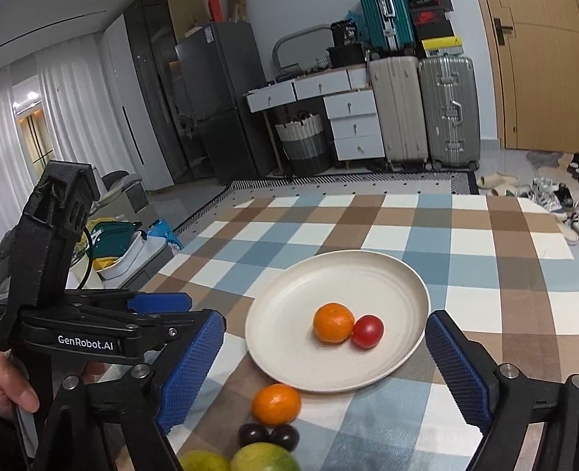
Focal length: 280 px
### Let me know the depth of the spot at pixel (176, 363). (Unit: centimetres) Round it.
Estimated at 8 cm.

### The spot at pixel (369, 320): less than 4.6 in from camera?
No

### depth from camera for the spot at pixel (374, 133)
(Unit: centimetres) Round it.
Roughly 193 cm.

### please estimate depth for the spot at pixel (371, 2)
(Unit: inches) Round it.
Around 55 in.

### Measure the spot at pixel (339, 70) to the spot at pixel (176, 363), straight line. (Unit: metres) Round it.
Close to 2.13 m.

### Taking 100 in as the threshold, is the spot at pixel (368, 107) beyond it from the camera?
No

